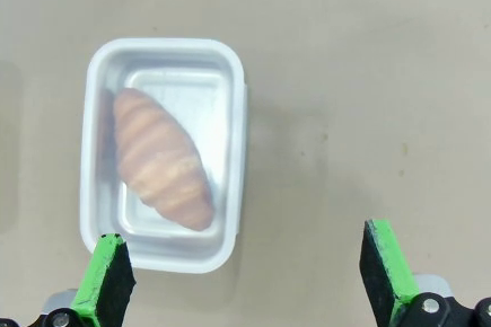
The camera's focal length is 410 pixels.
The physical width of the croissant roll near <159, 159> comes out to 7.0 centimeters.
The uncovered container near <191, 74> is approximately 14.7 centimeters in width.
Lengthwise, the croissant roll near <159, 159> comes in at around 12.8 centimeters.
The croissant roll near <159, 159> and the uncovered container near <191, 74> sit about 9.0 centimeters from each other.
Physically, the uncovered container near <191, 74> is about 21.0 centimeters in length.
